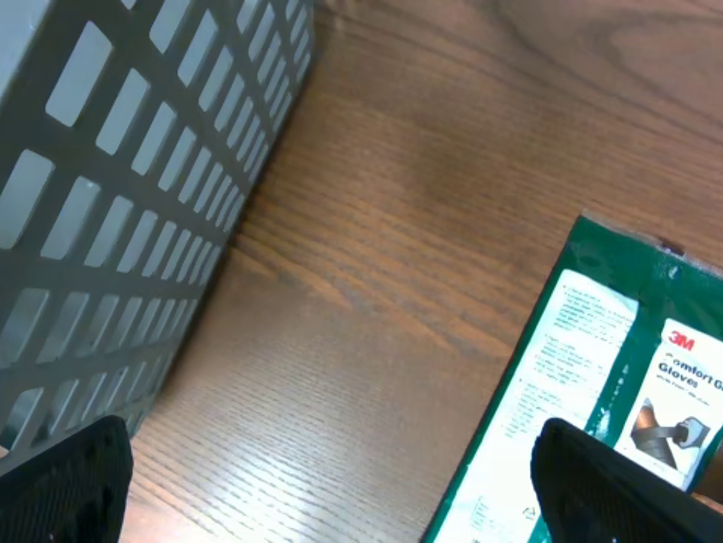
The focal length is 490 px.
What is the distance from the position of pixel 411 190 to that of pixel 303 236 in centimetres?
8.4

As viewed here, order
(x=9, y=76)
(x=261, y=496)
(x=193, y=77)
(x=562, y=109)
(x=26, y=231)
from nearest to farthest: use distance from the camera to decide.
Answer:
(x=9, y=76) < (x=26, y=231) < (x=193, y=77) < (x=261, y=496) < (x=562, y=109)

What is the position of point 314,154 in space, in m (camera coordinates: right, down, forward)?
(-0.035, -0.086, 0.359)

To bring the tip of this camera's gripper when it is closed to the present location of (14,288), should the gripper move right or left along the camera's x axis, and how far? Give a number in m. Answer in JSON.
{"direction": "left", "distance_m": 0.087}

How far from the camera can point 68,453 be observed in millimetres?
75

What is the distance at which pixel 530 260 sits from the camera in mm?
344

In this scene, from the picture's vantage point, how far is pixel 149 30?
13.8cm

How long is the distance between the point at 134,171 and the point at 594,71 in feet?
1.087

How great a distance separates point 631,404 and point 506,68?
0.799 feet

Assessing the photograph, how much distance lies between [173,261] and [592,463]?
20.3 cm

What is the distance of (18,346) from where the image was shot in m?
0.138

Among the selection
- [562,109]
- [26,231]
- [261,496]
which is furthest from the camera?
[562,109]

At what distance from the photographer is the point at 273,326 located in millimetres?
345

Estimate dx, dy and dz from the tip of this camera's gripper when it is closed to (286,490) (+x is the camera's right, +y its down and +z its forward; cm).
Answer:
(-4.4, 11.6, 23.6)

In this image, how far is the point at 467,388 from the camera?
1.099 feet

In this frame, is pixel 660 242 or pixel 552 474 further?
pixel 660 242

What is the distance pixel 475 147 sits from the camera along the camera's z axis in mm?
355

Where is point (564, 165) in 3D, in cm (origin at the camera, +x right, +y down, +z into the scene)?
(14.1, -7.4, 35.2)

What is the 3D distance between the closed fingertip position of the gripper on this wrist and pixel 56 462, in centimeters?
4.6

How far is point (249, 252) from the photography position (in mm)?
352

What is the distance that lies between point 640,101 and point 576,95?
0.044 metres

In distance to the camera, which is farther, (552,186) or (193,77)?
(552,186)

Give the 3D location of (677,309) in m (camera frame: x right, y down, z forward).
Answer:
(0.204, 0.025, 0.330)

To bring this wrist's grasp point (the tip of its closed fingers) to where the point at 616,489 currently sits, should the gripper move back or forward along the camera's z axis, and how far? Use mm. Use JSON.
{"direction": "back", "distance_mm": 23}

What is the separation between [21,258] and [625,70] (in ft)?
1.279

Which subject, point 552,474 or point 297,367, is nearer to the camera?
point 552,474

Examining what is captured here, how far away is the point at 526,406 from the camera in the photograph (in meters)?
0.324
